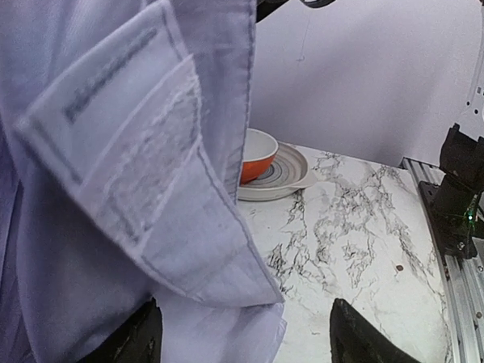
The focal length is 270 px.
fingertips—the orange-and-white bowl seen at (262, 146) distance? Answer in mm. A rough figure will do. Don't use digits.
Answer:
three hundred thirty-nine millimetres
